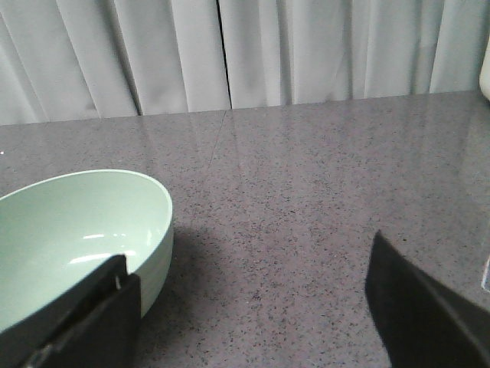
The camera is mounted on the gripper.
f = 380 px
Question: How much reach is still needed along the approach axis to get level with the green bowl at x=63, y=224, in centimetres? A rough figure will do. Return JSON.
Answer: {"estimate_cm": 25}

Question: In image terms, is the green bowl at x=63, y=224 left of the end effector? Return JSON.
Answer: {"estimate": true}

